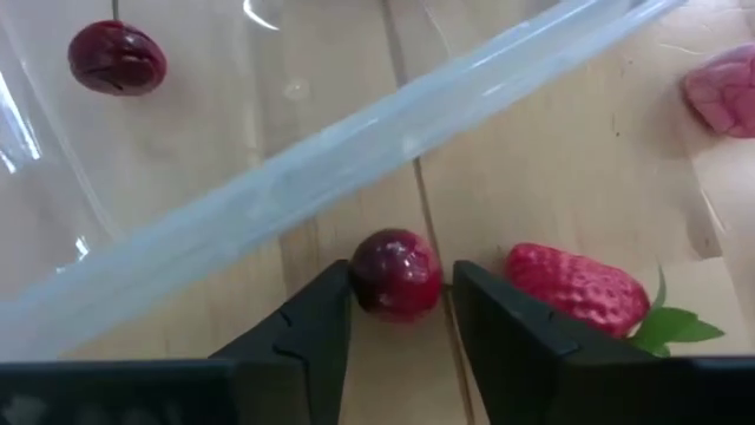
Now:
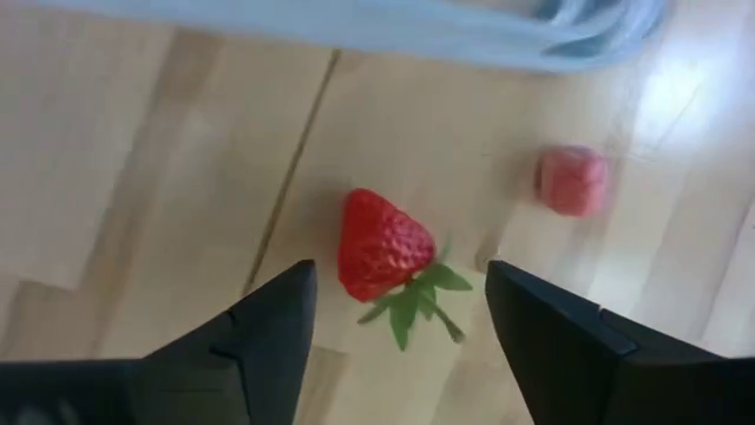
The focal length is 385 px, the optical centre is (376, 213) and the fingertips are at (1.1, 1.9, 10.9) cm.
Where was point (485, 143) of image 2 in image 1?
[610, 122]
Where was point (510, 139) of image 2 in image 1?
[634, 101]
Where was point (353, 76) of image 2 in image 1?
[440, 161]
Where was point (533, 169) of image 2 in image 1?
[684, 111]
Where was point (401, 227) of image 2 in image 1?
[591, 273]
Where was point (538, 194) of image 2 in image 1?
[712, 132]
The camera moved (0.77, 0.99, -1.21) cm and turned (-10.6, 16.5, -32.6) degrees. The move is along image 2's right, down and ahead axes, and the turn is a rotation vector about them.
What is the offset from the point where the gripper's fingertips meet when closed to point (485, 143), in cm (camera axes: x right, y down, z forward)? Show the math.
Same point in image 1: (610, 122)
Lens distortion: small
With the camera's turn undone = (610, 122) rotated by (10.6, -16.5, 32.6) degrees = (515, 164)
Parallax in x = 515 - 485 = 30 px
Pixels from centre = 515 - 376 = 139 px
Depth = (focal length * move right - pixels from centre * move ahead) / parallax = (385 * 0.77 - 139 * (-1.21)) / 30 = (296.45 - (-168.19)) / 30 = 464.64 / 30 = 15.5 cm
Right of the camera = (x - centre x) * depth / focal length = (485 - 376) * 15.5 / 385 = 4.4 cm
Down from the camera = (y - centre y) * depth / focal length = (143 - 213) * 15.5 / 385 = -2.8 cm
Offset = (right, down, depth) - fingertips = (4.4, -2.8, 15.5) - (1.1, 1.9, 10.9) = (3.3, -4.7, 4.6) cm
If I closed now, would that point be between the fingertips? no
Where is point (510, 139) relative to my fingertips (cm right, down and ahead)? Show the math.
Same point in image 1: (634, 101)
Lens distortion: small
With the camera's turn undone = (634, 101) rotated by (10.6, -16.5, 32.6) degrees = (541, 160)
Parallax in x = 541 - 510 = 31 px
Pixels from centre = 541 - 376 = 165 px
Depth = (focal length * move right - pixels from centre * move ahead) / parallax = (385 * 0.77 - 165 * (-1.21)) / 31 = (296.45 - (-199.65)) / 31 = 496.1 / 31 = 16.0 cm
Right of the camera = (x - centre x) * depth / focal length = (510 - 376) * 16.0 / 385 = 5.6 cm
Down from the camera = (y - centre y) * depth / focal length = (139 - 213) * 16.0 / 385 = -3.1 cm
Offset = (right, down, depth) - fingertips = (5.6, -3.1, 16.0) - (1.1, 1.9, 10.9) = (4.5, -5.0, 5.1) cm
If I closed now, would that point be between the fingertips? no
